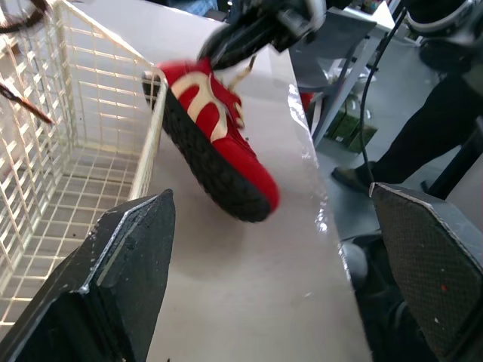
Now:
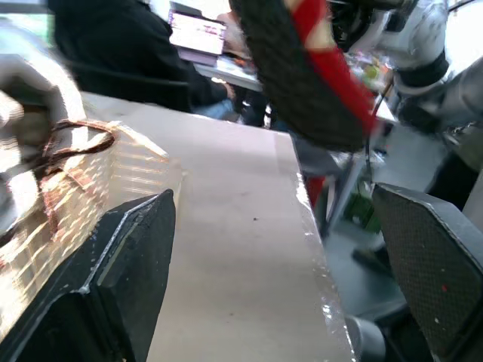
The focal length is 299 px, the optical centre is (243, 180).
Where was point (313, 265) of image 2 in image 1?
[311, 192]
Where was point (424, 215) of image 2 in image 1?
on the gripper
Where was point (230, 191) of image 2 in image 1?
hidden
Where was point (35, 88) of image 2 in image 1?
out of view
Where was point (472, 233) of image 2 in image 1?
on the gripper
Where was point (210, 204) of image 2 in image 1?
hidden
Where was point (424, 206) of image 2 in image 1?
on the gripper
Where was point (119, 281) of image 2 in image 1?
on the gripper
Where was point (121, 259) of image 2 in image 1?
on the gripper
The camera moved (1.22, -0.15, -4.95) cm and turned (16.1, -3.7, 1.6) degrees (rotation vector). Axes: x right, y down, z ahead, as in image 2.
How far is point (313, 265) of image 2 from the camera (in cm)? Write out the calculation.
Same point in image 1: (311, 192)
Lens distortion: small
Without the rotation = (311, 192) rotated by (-16.1, 3.7, -1.6) degrees = (337, 278)
Shift in x = 337 - 313 = 24 px
Pixels from centre = 337 - 243 = 94 px
Depth = (focal length × move right - pixels from centre × move ahead) / shift = (299 × 1.22 - 94 × (-4.95)) / 24 = (364.78 - (-465.3)) / 24 = 830.08 / 24 = 34.6 cm
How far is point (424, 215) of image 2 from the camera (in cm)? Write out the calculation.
Same point in image 1: it moves with the camera, so can't triangulate
Estimated depth ≈ 7.3 cm
